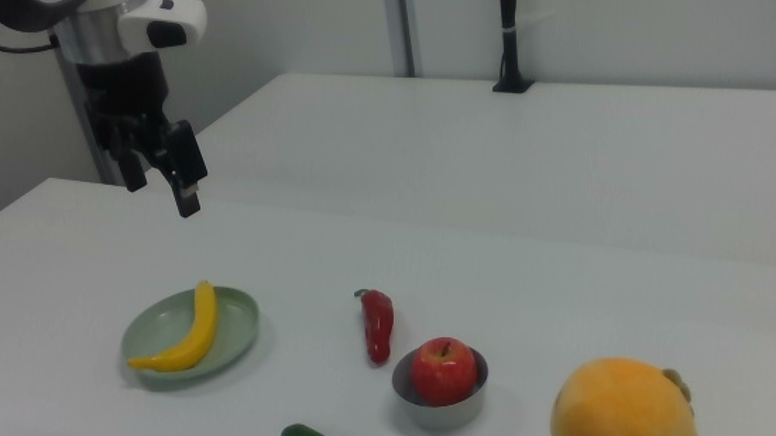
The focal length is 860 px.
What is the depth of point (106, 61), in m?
0.76
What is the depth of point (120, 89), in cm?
77.9
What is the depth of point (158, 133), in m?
0.81
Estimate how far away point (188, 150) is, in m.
0.81
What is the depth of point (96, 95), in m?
0.79
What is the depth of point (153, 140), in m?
0.82
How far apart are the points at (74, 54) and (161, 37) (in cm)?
7.9
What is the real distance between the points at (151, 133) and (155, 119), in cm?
1.4
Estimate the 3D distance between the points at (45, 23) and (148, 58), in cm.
12.5
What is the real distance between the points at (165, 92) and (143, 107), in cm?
3.2
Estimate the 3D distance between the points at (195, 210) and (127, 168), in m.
0.10
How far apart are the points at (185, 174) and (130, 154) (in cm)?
12.0
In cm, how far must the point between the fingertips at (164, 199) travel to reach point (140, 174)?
4.7
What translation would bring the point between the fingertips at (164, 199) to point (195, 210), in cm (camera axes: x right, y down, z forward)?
3.9, 1.3, -2.7
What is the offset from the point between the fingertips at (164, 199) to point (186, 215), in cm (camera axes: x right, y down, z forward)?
3.2, 1.8, -3.4
